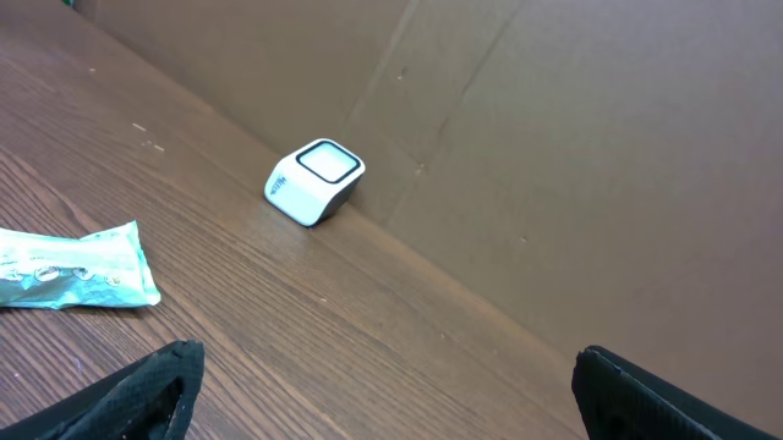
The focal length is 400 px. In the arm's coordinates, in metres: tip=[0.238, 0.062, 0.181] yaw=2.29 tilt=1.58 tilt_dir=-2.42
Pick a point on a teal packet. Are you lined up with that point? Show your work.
Teal packet: pixel (61, 273)
Spot straight below the gripper: below the picture
Offset right in the picture ≈ -0.154 m
Offset up in the picture ≈ 0.149 m
Picture right, in the arm's axes = (cos(yaw), sin(yaw)) = (cos(2.29), sin(2.29)) = (-0.659, 0.752)
Picture up, in the arm's axes = (-sin(yaw), cos(yaw)) = (-0.752, -0.659)
Move = offset right · picture right + offset up · picture up = -0.154 · (-0.659, 0.752) + 0.149 · (-0.752, -0.659) = (-0.011, -0.214) m
Target = tip + move = (0.238, 0.062) + (-0.011, -0.214) = (0.227, -0.152) m
Length of the move = √((-0.011)² + (-0.214)²) = 0.214 m
Lined up (within 0.02 m)? 0.214 ≥ 0.02, so no
